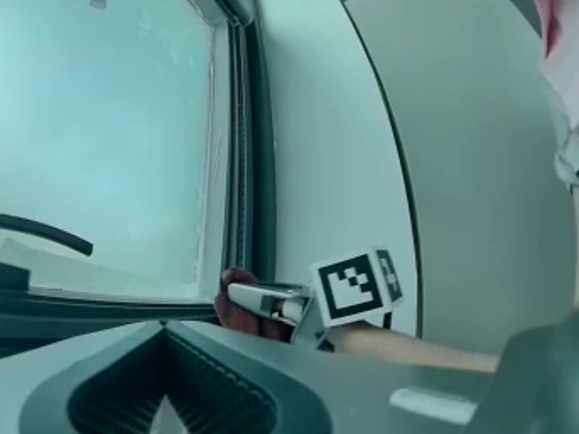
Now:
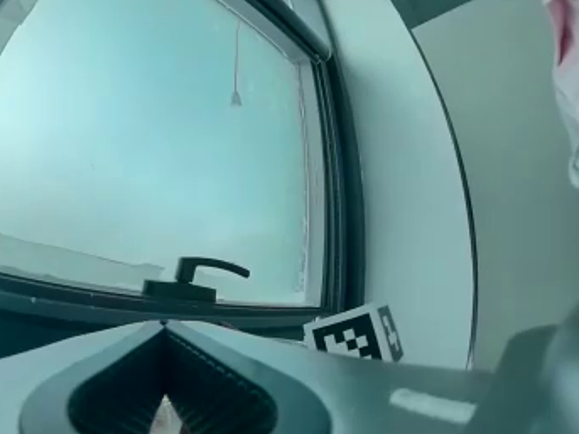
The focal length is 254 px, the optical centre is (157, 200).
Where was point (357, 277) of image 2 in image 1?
[265, 265]
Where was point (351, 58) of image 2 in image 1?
[274, 24]
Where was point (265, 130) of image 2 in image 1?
[158, 78]
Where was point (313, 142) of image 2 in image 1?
[220, 107]
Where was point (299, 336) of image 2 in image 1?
hidden
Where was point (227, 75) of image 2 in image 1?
[115, 4]
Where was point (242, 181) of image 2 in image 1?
[111, 127]
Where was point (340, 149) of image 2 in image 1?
[251, 116]
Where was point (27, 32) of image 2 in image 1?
out of view
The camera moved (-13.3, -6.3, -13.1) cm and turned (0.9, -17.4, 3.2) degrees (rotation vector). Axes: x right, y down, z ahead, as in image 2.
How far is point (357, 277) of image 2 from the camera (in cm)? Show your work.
In image 1: (265, 265)
Lens distortion: too large to triangulate
Depth ≈ 49.1 cm
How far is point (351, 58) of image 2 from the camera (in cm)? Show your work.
In image 1: (274, 24)
Lens distortion: too large to triangulate
Depth ≈ 64.8 cm
